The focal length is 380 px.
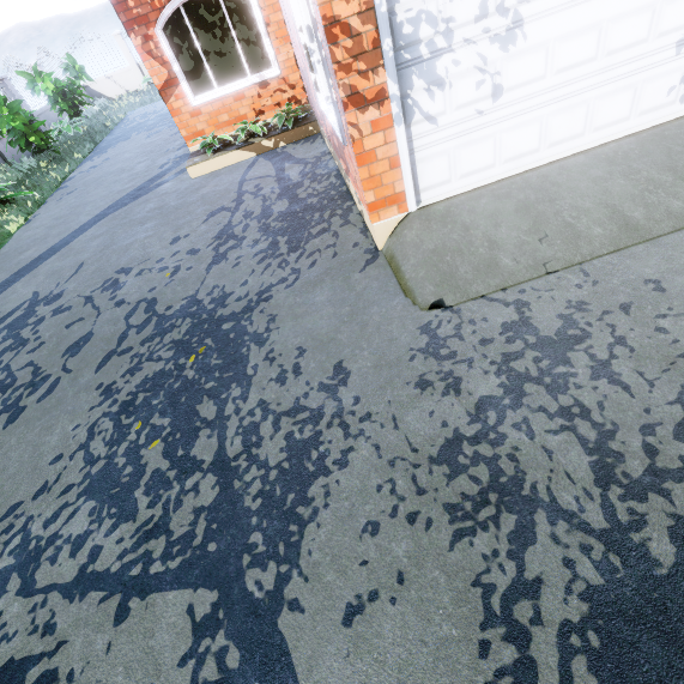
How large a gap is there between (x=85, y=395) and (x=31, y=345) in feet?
6.06

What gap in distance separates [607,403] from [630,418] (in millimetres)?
154

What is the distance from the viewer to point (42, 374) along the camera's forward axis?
4.64 metres

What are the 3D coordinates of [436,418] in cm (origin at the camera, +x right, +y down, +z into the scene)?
(69, 56, 278)

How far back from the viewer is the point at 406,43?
3.30 meters

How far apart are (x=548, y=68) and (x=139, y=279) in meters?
5.58

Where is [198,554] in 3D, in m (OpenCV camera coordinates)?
(-0.96, 1.43, 2.59)

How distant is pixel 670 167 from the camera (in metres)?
3.70

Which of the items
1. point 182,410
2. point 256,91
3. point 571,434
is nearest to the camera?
point 571,434

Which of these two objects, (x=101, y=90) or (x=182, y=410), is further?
(x=101, y=90)

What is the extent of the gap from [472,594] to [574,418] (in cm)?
128

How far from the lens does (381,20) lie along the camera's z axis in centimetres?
306

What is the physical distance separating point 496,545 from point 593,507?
1.94ft

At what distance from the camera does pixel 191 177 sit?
8.37 m

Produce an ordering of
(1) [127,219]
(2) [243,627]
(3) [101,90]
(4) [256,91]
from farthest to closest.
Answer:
(3) [101,90], (4) [256,91], (1) [127,219], (2) [243,627]

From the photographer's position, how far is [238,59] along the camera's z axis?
7903 millimetres

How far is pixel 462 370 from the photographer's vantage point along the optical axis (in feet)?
9.86

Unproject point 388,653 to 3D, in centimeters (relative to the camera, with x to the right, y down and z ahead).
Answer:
(24, 160, 195)

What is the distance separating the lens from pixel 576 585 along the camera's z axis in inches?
75.4

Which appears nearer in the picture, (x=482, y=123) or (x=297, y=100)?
(x=482, y=123)

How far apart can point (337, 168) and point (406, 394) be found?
491 cm

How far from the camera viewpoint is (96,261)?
6.58 meters

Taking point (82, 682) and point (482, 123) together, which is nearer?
point (82, 682)
